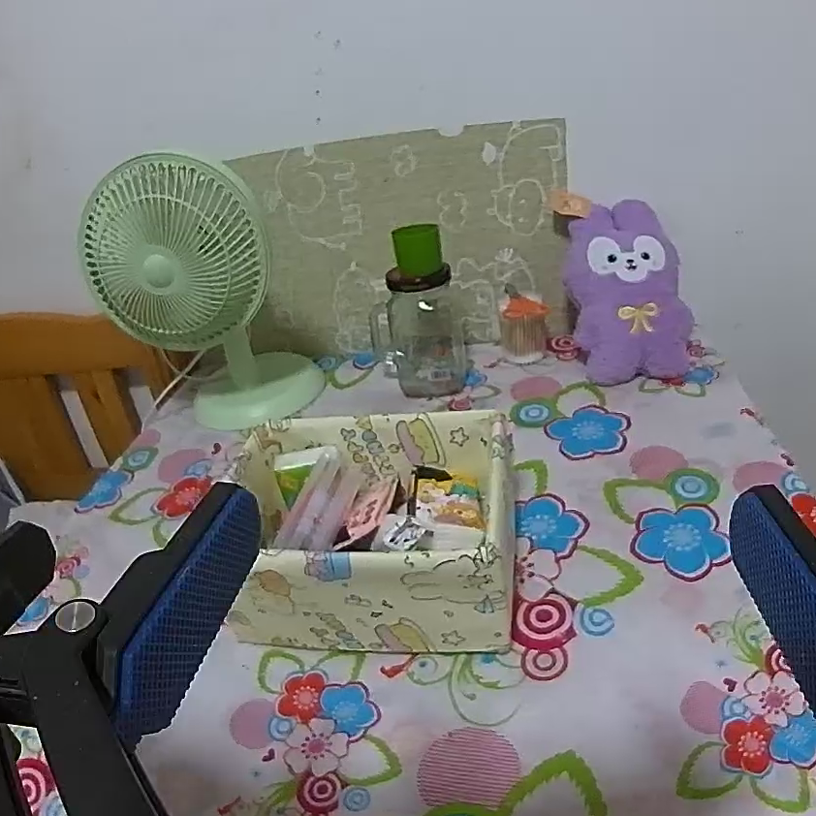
If the camera pans left, does the green desk fan near [189, 285] leave the frame later or earlier than whatever is at the centre right now?
A. earlier B. later
B
Which side, left or right, should the arm veer to deliberately nudge the green desk fan near [189, 285]?
A. left B. right
A
Placing a thin print of this photo face up on a lightbox and looking down, which side would the purple plush rabbit near [630, 295] appear on: right or left?
A. right B. left
A
